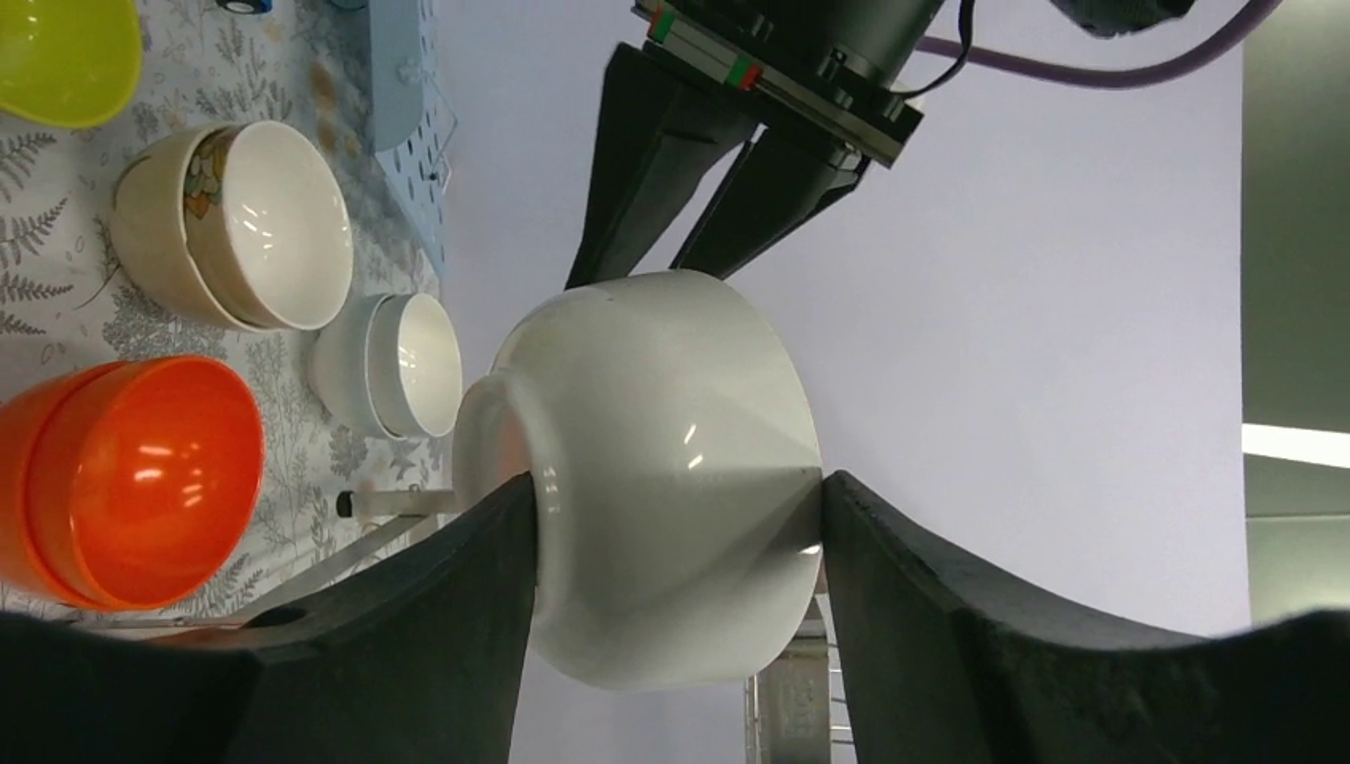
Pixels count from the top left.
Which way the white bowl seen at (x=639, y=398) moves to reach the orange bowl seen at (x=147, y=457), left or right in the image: left.
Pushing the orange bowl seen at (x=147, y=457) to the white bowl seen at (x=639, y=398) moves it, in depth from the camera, closer
